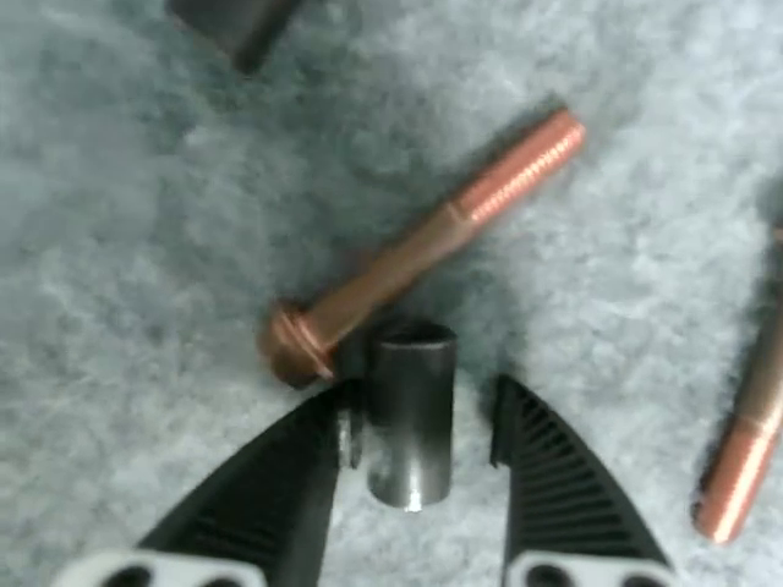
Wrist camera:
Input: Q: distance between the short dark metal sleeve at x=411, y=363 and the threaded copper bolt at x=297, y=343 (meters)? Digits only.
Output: 0.02
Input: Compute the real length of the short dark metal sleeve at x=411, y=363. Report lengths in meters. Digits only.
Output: 0.04
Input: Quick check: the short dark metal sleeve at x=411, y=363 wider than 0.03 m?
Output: nope
